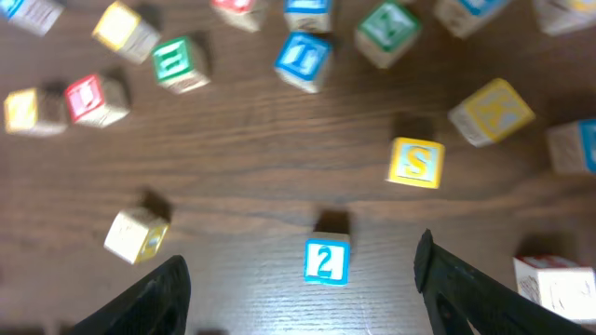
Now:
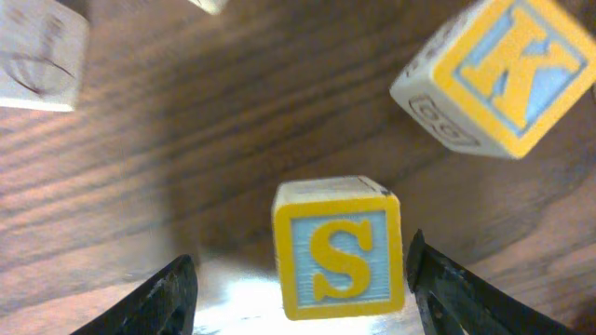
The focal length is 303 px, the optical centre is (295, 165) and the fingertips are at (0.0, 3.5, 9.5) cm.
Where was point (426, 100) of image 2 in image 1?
[460, 118]
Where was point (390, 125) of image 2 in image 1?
[446, 129]
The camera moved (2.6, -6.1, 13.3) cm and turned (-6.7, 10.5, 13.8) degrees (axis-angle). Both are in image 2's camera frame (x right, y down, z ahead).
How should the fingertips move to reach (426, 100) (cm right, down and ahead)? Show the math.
Match in image 1: (460, 118)
Lens distortion: small
Without the rotation = (460, 118) rotated by (6.7, -10.5, -13.8) degrees = (379, 56)
Shift in x = 379 − 426 = -47 px
Pixels from centre = 379 − 295 = 84 px
Depth = (focal length × move right − pixels from centre × move ahead) / shift = (303 × 2.6 − 84 × 13.3) / (-47) = (787.8 − 1117.2) / (-47) = -329.4 / (-47) = 7.0 cm
Right of the camera = (x − centre x) × depth / focal length = (426 − 295) × 7.0 / 303 = 3.0 cm
Down from the camera = (y − centre y) × depth / focal length = (100 − 165) × 7.0 / 303 = -1.5 cm
From the fingertips = (right, down, depth) − fingertips = (3.0, -1.5, 7.0) − (0.0, 3.5, 9.5) = (3.0, -5.0, -2.5) cm
Between the fingers? no
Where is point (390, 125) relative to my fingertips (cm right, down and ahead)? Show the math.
Match in image 1: (446, 129)
Lens distortion: small
Without the rotation = (446, 129) rotated by (6.7, -10.5, -13.8) degrees = (369, 69)
Shift in y = 69 − 125 = -56 px
Pixels from centre = 69 − 165 = -96 px
Depth = (focal length × move down − pixels from centre × move ahead) / shift = (303 × (-6.1) − (-96) × 13.3) / (-56) = (-1848.3 − (-1276.8)) / (-56) = -571.5 / (-56) = 10.2 cm
Right of the camera = (x − centre x) × depth / focal length = (390 − 295) × 10.2 / 303 = 3.2 cm
Down from the camera = (y − centre y) × depth / focal length = (125 − 165) × 10.2 / 303 = -1.3 cm
From the fingertips = (right, down, depth) − fingertips = (3.2, -1.3, 10.2) − (0.0, 3.5, 9.5) = (3.2, -4.8, 0.7) cm
Between the fingers? no
